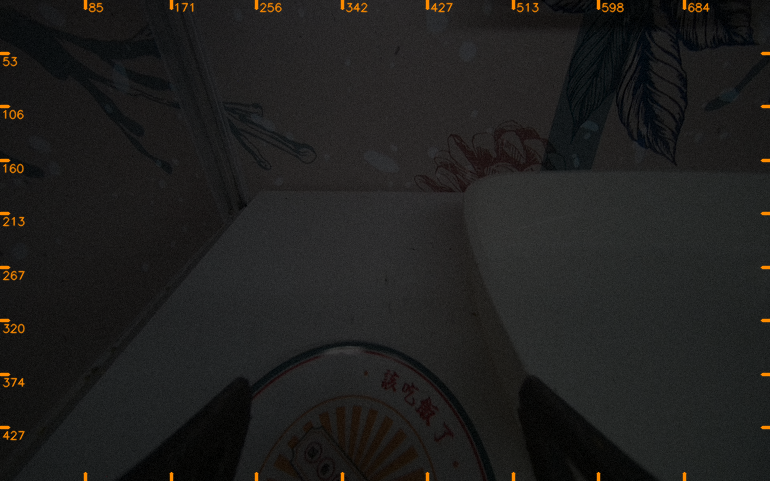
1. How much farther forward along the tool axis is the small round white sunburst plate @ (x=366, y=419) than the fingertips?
5.5 centimeters.
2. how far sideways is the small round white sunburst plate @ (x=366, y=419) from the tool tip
Left: 1.1 centimeters.
